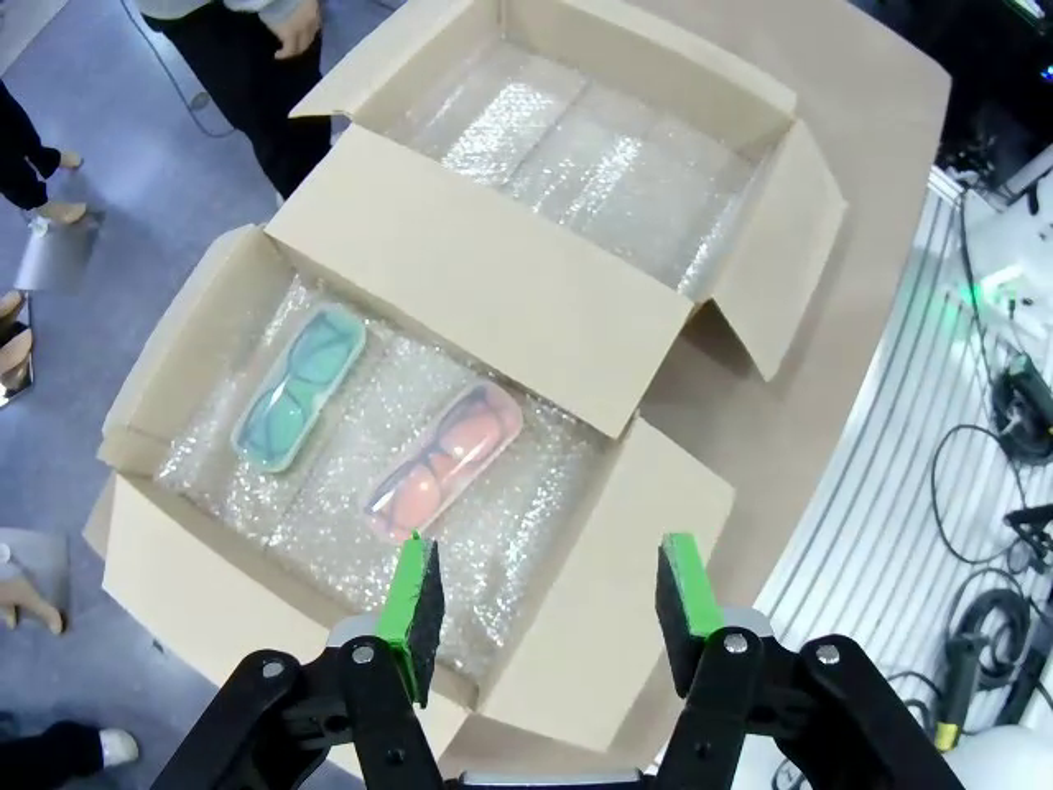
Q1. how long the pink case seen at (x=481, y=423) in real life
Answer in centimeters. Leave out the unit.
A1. 17.0

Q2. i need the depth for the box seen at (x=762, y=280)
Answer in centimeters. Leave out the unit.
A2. 46.6

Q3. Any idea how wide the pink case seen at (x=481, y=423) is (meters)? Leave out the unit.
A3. 0.057

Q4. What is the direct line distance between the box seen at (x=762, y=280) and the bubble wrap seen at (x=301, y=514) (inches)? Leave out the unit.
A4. 17.8

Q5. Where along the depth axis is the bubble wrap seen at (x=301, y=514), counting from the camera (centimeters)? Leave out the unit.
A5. 51.0

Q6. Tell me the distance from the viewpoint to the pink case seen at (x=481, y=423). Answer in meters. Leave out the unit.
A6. 0.533

